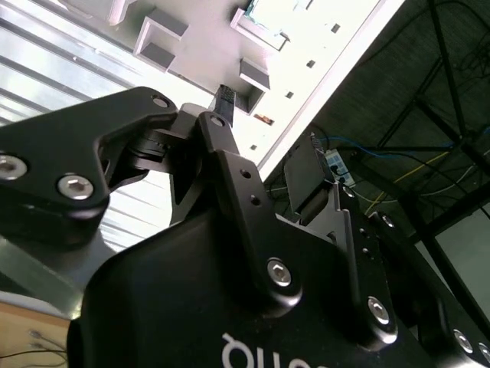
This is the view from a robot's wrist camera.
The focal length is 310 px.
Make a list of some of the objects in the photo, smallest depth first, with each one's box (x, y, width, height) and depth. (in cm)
1. corrugated metal sheet: [0, 0, 185, 251], 32.2 cm
2. black metal frame: [350, 0, 140, 336], 122.3 cm

